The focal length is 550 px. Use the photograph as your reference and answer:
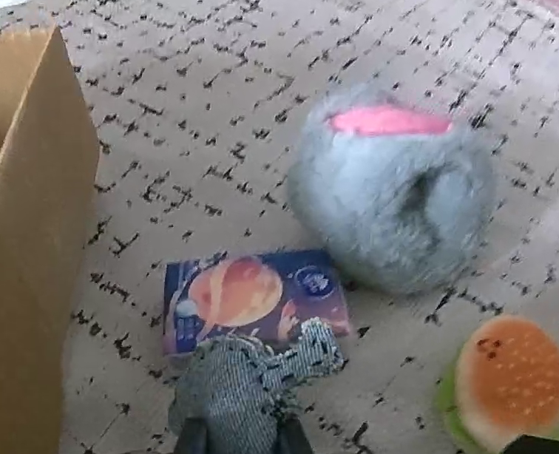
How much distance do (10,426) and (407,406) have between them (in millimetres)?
146

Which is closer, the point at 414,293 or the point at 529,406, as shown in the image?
the point at 529,406

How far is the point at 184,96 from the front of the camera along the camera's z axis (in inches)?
13.38

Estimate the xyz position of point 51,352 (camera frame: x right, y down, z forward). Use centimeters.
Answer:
(-8.1, 4.3, 17.9)

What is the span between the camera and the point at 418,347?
22.0 cm

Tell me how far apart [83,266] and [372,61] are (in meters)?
0.247

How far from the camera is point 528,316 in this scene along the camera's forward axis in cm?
23.3

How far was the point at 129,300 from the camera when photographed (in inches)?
9.49

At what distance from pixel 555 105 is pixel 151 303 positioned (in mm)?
321

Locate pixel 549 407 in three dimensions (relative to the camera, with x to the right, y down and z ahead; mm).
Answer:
(100, 63, 177)

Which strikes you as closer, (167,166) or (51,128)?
(51,128)

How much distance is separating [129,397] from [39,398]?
49 millimetres

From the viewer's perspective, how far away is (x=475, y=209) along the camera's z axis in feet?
0.736

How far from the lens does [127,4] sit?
0.411m

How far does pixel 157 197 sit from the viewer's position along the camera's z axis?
11.20 inches

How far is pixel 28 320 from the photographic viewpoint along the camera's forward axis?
161 millimetres

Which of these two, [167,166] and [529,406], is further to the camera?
[167,166]

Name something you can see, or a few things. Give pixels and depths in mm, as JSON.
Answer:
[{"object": "denim plush", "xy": [244, 400], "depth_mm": 132}, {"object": "open cardboard box", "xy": [7, 282], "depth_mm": 148}]
